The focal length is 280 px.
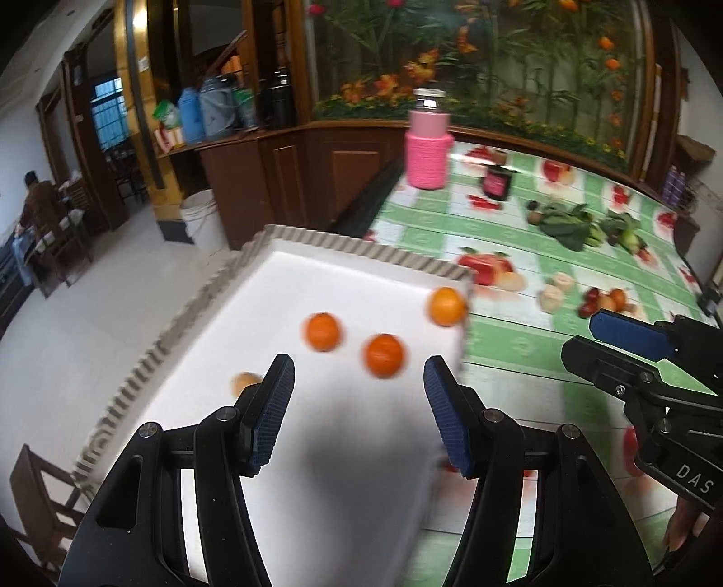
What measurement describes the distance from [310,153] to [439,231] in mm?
1171

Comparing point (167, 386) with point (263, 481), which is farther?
point (167, 386)

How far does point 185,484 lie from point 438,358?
18.9 cm

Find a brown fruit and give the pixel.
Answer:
(245, 382)

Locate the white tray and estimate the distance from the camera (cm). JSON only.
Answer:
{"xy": [316, 451], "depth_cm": 16.4}

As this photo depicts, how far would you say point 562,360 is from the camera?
0.356 ft

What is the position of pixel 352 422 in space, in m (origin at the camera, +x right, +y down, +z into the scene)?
(-0.004, 0.088, 0.180)

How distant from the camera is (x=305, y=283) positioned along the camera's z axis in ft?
0.916

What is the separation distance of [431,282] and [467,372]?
0.094 metres

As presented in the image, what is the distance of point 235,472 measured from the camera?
5.7cm

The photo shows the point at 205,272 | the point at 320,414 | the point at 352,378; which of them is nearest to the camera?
the point at 320,414

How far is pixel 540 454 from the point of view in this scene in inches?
2.37

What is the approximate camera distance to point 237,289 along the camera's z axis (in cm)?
26.5

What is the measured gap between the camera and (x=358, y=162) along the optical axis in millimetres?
1269

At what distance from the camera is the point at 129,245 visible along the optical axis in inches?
75.97

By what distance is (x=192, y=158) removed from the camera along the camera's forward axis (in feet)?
4.885

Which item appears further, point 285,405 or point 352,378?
point 352,378

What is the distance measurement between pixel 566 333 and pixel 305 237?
30.1cm

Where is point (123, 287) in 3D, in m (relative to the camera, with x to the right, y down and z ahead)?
(-1.712, -0.059, 1.495)
